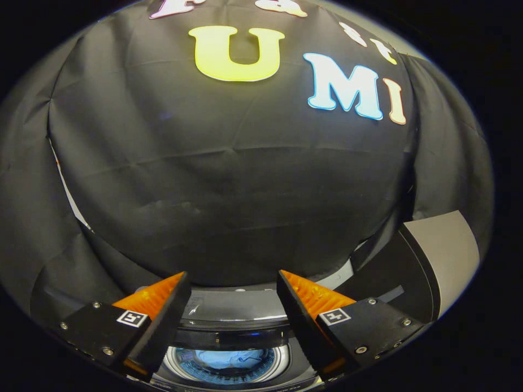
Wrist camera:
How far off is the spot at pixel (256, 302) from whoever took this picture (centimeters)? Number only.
28
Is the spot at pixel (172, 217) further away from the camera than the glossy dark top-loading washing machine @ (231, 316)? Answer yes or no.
yes
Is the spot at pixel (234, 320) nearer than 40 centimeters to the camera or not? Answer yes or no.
yes
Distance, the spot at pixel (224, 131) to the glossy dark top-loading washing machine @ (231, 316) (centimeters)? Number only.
58
